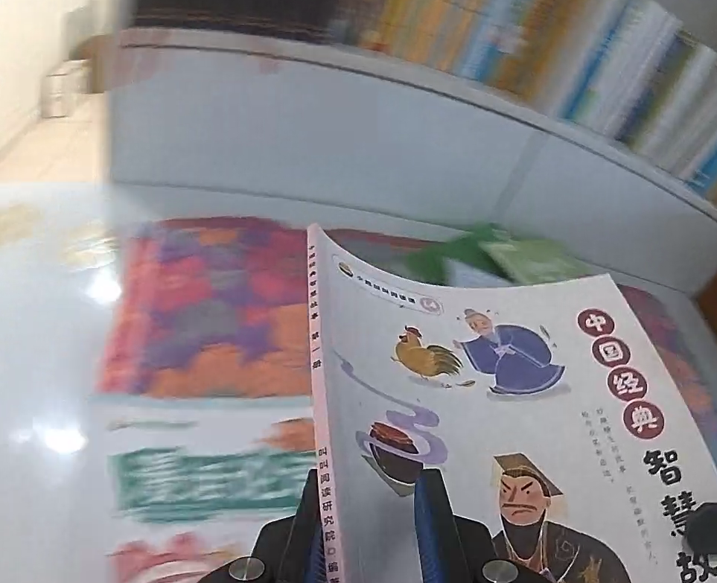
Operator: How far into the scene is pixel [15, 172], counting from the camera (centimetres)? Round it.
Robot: 161 cm
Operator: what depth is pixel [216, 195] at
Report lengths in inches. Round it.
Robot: 20 in
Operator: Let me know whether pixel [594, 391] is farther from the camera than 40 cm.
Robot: no
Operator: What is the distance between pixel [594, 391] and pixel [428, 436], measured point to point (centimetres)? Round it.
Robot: 8 cm
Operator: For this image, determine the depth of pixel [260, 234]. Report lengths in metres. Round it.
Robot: 0.45 m
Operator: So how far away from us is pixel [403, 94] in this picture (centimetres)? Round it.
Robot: 47 cm
